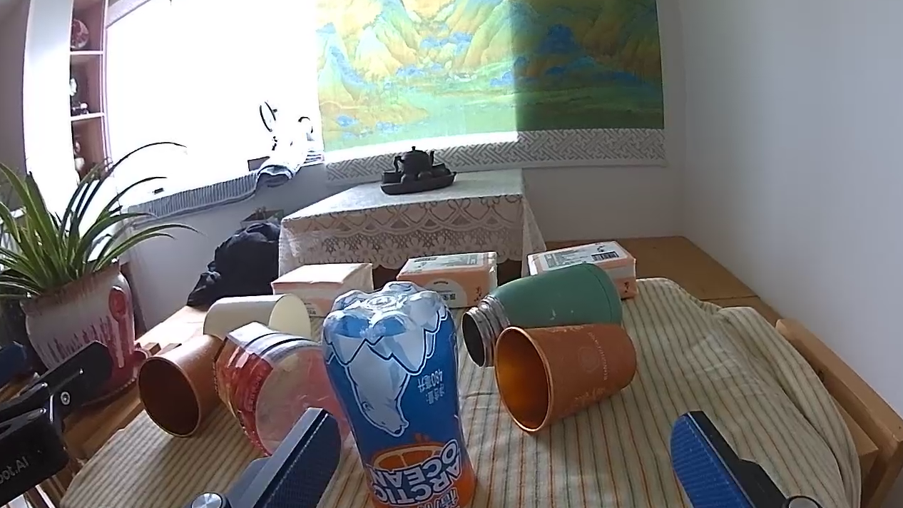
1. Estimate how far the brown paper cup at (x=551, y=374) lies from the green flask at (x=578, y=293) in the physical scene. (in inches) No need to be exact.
approx 4 inches
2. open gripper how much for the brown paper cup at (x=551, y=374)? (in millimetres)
I'd say 59 millimetres.
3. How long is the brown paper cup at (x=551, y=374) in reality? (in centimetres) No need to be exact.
It comes to about 10 centimetres.
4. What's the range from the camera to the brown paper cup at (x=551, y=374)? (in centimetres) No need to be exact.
It's 27 centimetres away.
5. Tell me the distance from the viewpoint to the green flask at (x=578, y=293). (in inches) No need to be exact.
14 inches, roughly.
